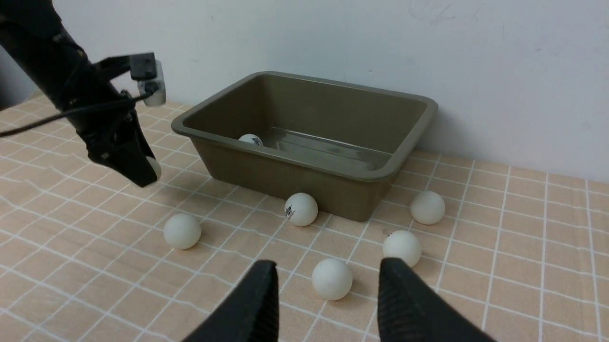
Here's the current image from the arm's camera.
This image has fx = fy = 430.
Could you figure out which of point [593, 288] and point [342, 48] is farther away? Point [342, 48]
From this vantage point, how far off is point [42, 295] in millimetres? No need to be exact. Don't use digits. Four hundred forty-eight millimetres
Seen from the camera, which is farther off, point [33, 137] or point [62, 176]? Point [33, 137]
